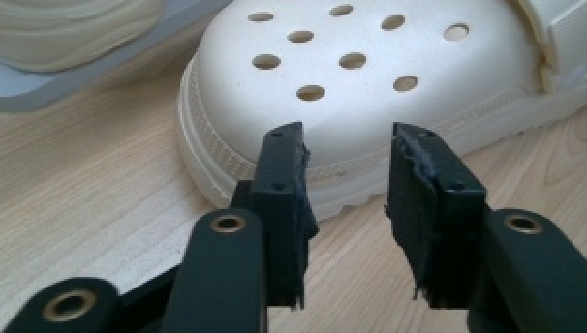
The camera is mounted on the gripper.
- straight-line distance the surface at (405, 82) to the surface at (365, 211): 76 mm.
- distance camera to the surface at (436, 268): 74 mm.
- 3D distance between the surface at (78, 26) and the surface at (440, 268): 162 mm.
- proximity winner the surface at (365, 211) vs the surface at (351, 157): The surface at (351, 157).
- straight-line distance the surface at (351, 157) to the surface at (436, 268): 78 mm.
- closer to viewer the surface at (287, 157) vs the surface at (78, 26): The surface at (287, 157).
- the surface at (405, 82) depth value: 141 mm.
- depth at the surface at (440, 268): 74 mm.
